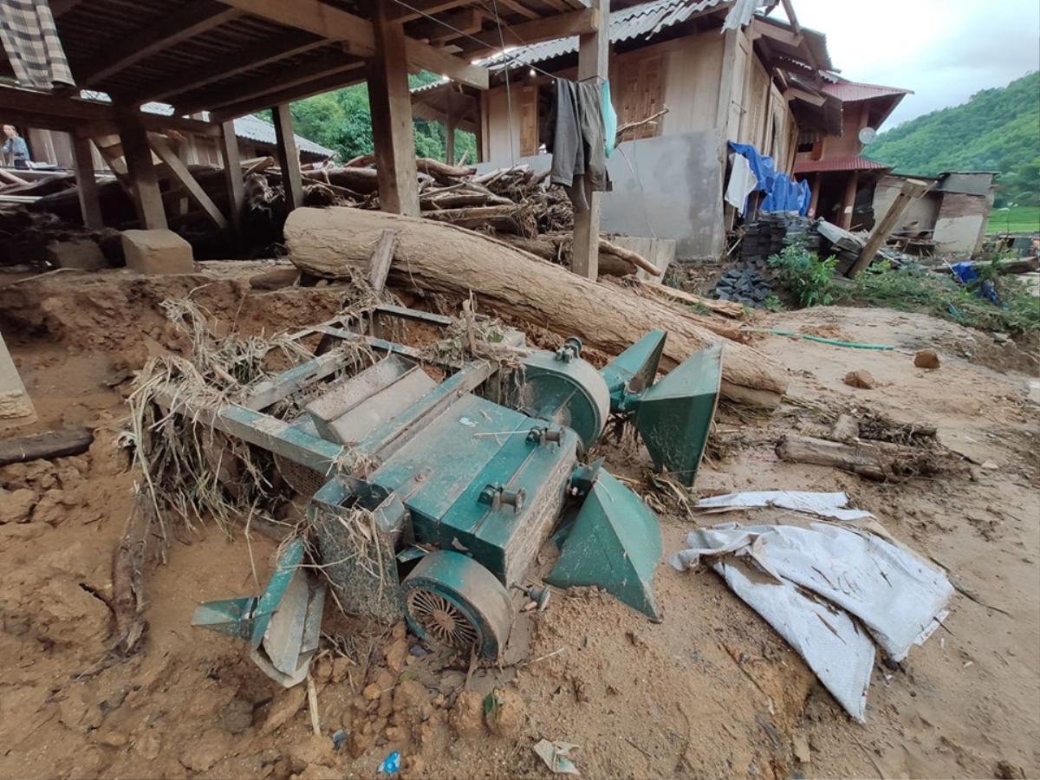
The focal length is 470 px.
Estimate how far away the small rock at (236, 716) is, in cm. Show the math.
Endpoints: (237, 698), (237, 733)
Actual size ≈ 12.5 cm
Size in pixels = 733 − 698 = 35 px
Distance from the camera = focal length × actual size ÷ size in pixels = 470 × 12.5 ÷ 35 = 167.9 cm
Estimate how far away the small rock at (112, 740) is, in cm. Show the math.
Endpoints: (97, 736), (127, 741)
Actual size ≈ 10.2 cm
Size in pixels = √((127 − 97)² + (741 − 736)²) = 30 px
Distance from the camera = focal length × actual size ÷ size in pixels = 470 × 10.2 ÷ 30 = 159.8 cm
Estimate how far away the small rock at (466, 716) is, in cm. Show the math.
Endpoints: (466, 689), (466, 738)
Actual size ≈ 15.4 cm
Size in pixels = 738 − 689 = 49 px
Distance from the camera = focal length × actual size ÷ size in pixels = 470 × 15.4 ÷ 49 = 147.7 cm
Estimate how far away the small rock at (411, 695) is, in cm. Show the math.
Endpoints: (393, 695), (428, 695)
Actual size ≈ 12.1 cm
Size in pixels = 428 − 393 = 35 px
Distance from the camera = focal length × actual size ÷ size in pixels = 470 × 12.1 ÷ 35 = 162.5 cm
